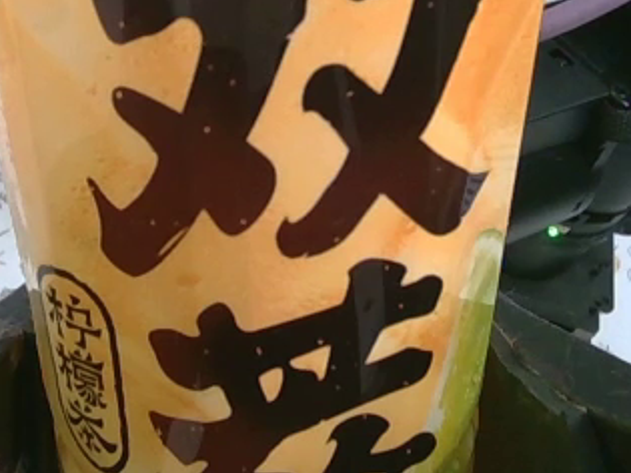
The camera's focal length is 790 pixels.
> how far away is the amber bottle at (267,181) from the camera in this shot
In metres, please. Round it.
About 0.06 metres.
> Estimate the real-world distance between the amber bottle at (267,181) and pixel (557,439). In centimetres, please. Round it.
About 4 centimetres.
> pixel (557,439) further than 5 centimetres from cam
Yep.
